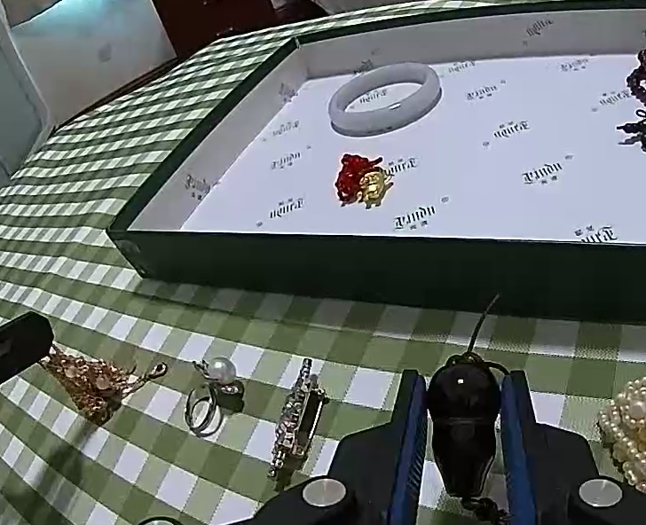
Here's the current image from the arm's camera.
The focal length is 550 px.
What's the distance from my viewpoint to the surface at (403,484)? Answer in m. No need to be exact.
0.08 metres

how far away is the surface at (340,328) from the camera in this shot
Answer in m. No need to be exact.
0.21 metres

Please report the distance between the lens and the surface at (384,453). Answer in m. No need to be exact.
0.09 metres

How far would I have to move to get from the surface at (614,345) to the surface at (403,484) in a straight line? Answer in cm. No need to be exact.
11 centimetres

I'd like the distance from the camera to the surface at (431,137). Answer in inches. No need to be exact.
11 inches

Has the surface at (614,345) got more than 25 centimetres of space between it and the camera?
no

